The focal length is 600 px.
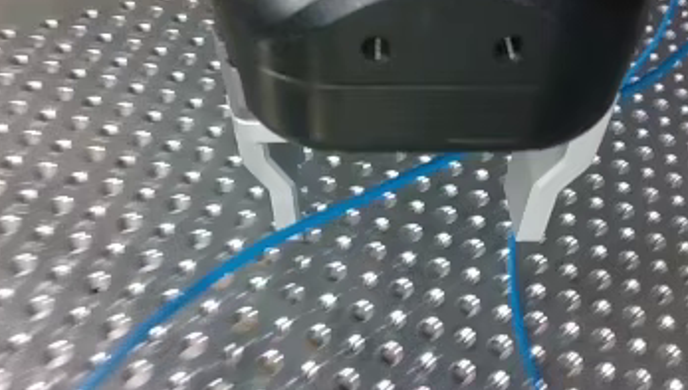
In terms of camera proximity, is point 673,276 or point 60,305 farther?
point 673,276

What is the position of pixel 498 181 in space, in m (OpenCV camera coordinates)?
(0.074, -0.007, 0.286)

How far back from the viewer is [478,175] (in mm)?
289

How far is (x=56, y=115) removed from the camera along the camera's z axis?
274 mm

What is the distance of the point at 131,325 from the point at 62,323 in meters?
0.024

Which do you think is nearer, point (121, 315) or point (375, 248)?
point (121, 315)

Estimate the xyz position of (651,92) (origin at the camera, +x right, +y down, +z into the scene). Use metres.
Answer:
(0.177, -0.059, 0.344)

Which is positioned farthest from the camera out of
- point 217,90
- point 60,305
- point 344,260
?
point 217,90

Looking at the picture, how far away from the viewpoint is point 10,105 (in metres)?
0.276

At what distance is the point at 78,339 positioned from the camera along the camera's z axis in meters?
0.215

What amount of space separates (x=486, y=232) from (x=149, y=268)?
0.468ft

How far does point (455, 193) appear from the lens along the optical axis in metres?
0.279

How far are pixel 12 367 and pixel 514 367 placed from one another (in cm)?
17.9

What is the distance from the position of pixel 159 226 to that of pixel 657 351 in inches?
8.21

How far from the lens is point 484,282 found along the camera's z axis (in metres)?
0.251

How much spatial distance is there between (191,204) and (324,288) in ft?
0.219

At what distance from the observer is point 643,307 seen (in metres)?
0.254

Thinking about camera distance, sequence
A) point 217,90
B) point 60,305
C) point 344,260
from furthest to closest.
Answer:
point 217,90 > point 344,260 > point 60,305

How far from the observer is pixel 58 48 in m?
0.302

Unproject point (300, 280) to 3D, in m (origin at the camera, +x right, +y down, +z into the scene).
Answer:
(-0.017, 0.034, 0.241)

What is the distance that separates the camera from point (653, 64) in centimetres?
36.0

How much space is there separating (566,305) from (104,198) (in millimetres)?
196

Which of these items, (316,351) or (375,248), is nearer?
(316,351)
